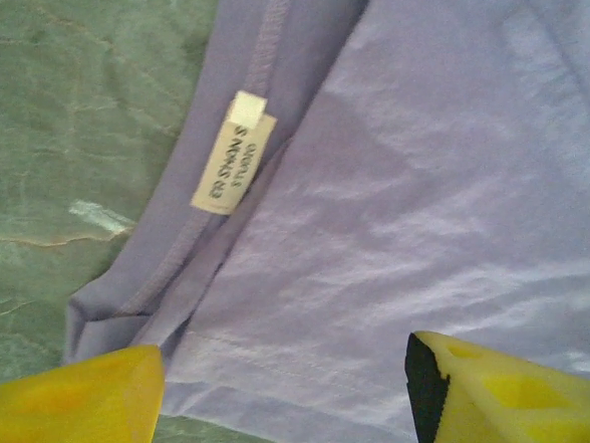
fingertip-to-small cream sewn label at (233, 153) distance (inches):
3
